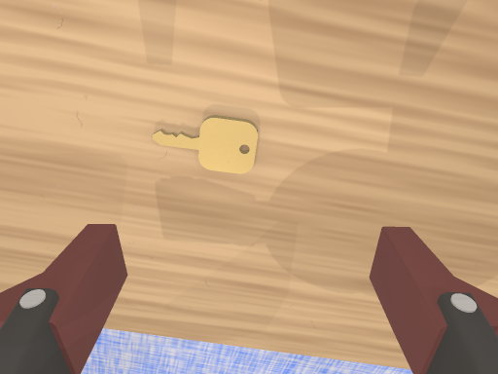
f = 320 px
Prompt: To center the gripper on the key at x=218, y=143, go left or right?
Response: Looks like left.

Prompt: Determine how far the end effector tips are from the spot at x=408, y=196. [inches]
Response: The spot at x=408, y=196 is 3.2 inches away.

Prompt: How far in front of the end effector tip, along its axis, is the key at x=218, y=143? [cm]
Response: 4.1 centimeters.

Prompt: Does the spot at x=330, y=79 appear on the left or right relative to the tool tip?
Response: The answer is right.

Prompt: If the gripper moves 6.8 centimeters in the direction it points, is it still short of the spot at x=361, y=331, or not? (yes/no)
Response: no

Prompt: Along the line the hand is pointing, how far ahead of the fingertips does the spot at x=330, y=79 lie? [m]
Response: 0.042 meters forward.

